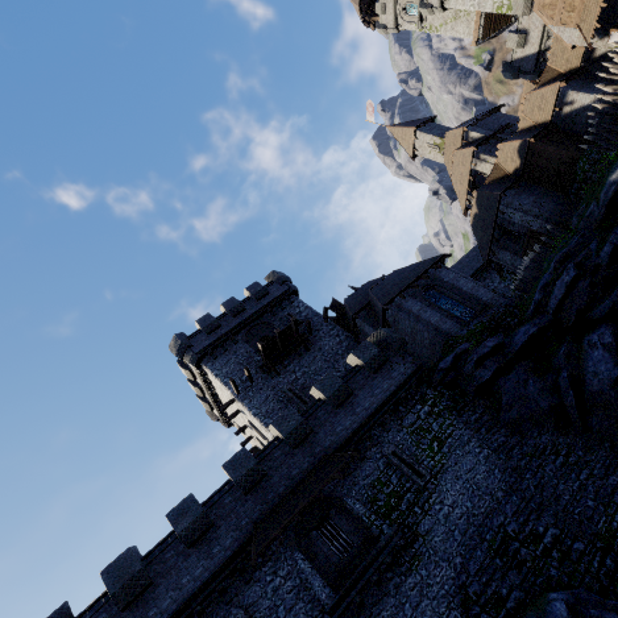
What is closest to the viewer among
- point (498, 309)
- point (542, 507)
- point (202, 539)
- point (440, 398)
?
point (542, 507)

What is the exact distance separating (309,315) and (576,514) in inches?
922

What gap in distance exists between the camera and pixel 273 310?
3728cm

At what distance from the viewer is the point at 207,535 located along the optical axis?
64.7 feet

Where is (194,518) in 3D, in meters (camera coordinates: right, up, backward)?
(-4.97, -9.23, -19.81)

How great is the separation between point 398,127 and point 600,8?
27.1 metres

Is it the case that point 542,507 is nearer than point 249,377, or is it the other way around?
point 542,507

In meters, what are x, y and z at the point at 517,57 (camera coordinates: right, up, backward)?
(22.25, 26.92, -41.73)

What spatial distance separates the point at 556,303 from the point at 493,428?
741 cm

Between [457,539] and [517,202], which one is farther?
[517,202]

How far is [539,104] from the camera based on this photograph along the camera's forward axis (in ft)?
98.3

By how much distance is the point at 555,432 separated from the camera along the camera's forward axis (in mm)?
19960

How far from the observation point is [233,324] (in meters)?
36.1

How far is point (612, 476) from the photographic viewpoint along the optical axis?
17992mm

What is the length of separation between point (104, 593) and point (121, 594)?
1.09 metres

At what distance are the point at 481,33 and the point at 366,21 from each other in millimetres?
20703

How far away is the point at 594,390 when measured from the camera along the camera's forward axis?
63.2 ft

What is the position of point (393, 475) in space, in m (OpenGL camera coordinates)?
(4.15, -7.98, -20.52)

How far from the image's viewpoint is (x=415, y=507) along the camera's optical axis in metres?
19.4

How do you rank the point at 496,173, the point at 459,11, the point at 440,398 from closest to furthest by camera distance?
the point at 440,398
the point at 496,173
the point at 459,11

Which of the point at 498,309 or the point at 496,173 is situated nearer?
the point at 498,309

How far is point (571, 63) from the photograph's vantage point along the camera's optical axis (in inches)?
1139

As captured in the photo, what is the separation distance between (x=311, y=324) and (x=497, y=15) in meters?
45.9
